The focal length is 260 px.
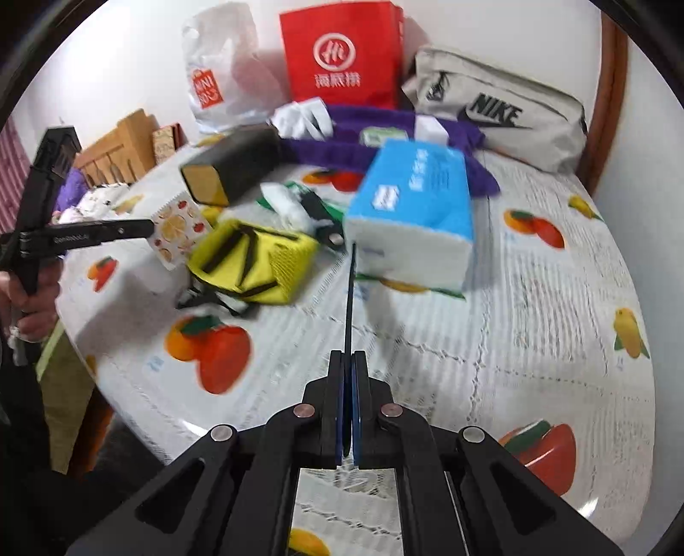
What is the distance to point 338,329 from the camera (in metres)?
0.178

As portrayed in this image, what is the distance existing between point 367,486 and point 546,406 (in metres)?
0.129

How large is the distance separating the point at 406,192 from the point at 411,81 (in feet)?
1.353

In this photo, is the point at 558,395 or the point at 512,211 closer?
the point at 558,395

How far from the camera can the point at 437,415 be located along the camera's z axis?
137mm

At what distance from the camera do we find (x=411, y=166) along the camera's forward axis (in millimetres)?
200

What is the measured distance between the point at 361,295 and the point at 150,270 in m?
0.229

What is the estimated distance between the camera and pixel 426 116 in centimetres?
32.0

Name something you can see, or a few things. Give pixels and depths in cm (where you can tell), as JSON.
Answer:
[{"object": "black strap", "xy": [349, 295]}, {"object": "fruit-print packet", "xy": [175, 233], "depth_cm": 21.8}, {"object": "blue tissue pack", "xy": [412, 205], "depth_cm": 16.6}]

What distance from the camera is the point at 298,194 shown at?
0.871 ft

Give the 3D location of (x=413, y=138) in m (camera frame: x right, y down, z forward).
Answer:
(0.109, -0.253, 0.376)

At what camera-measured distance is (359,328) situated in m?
0.178

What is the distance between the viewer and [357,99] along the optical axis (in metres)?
0.429

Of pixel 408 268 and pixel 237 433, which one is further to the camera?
pixel 408 268

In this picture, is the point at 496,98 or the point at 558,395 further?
the point at 496,98

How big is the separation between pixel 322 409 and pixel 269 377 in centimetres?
9.0

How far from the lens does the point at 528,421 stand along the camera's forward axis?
0.409ft

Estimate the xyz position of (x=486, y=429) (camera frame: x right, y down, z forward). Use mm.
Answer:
(84, 84, 127)
